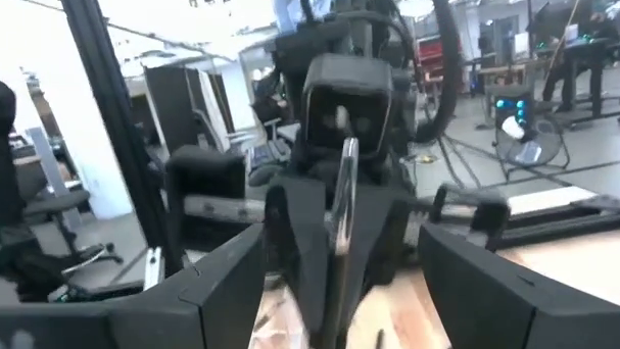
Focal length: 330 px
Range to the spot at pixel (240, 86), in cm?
418.9
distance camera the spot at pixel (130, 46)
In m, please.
4.111
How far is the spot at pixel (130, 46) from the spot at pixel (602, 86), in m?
5.641
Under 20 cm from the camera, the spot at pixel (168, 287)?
yes
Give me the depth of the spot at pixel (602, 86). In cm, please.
378.9
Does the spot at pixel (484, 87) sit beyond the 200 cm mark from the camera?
yes
